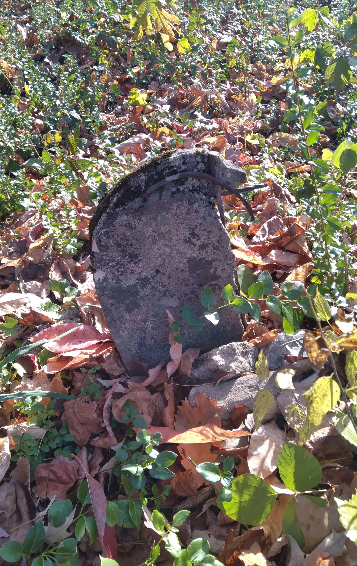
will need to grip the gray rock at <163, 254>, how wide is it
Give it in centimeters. 21.7 cm.
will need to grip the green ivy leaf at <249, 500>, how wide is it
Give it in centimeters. 6.0 cm.
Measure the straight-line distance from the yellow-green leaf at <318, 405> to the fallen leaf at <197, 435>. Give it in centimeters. 23.3 cm.
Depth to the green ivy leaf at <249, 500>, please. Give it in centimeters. 54.9 cm.
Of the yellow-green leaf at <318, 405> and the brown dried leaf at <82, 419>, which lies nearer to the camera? The yellow-green leaf.
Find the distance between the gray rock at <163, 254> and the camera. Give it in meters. 0.704 m.
